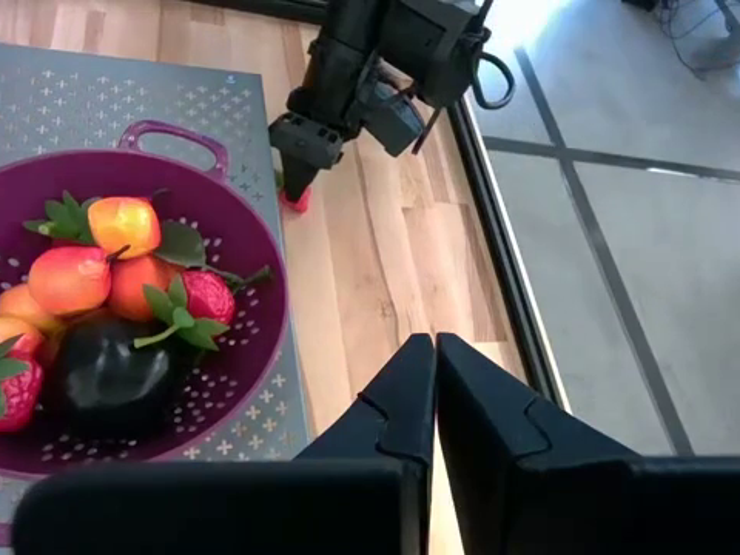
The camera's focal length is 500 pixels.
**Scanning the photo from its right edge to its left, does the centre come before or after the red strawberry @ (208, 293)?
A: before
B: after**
A

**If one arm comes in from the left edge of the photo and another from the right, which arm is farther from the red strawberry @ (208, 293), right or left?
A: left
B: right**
B

